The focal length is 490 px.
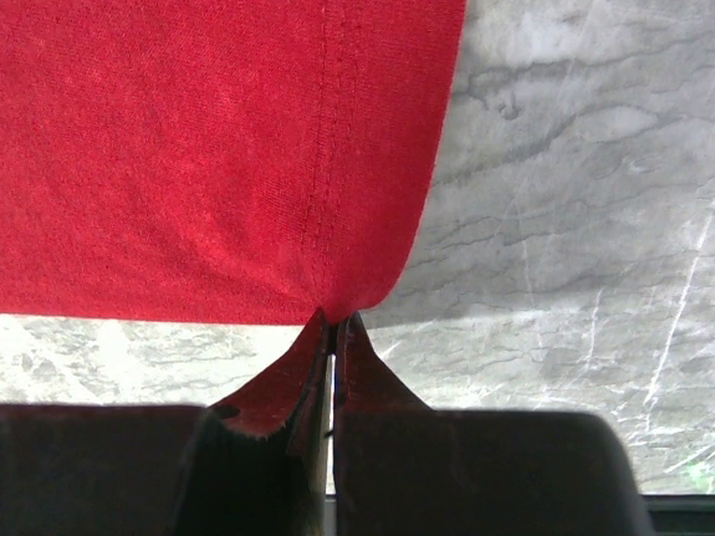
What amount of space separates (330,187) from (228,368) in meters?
0.089

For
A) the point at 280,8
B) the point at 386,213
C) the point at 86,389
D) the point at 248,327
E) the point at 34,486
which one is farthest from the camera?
the point at 86,389

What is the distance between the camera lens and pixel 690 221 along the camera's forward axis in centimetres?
11.9

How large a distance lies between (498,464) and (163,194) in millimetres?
110

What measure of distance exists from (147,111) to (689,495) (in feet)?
0.873

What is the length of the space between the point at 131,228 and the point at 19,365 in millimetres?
97

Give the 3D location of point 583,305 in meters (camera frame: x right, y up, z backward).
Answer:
(0.065, -0.011, -0.141)

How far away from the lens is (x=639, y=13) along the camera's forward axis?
0.289 ft

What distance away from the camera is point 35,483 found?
3.1 cm

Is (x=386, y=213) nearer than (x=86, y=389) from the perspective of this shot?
Yes

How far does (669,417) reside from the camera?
178 millimetres

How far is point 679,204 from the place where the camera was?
115mm

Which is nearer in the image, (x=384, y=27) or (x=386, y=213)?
(x=384, y=27)

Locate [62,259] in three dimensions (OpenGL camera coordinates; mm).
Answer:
(-83, 2, -136)

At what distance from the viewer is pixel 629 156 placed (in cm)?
10.8

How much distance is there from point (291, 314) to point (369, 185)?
2.03 inches

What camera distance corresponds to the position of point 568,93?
0.325 ft

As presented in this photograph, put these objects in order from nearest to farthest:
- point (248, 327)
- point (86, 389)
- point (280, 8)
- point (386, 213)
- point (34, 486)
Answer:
point (34, 486) → point (280, 8) → point (386, 213) → point (248, 327) → point (86, 389)

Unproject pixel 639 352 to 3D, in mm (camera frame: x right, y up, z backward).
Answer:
(89, -27, -154)

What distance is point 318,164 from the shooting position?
11.1 cm

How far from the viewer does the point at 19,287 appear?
0.146 meters

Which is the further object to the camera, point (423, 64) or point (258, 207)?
point (258, 207)

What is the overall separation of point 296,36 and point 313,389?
0.067 meters
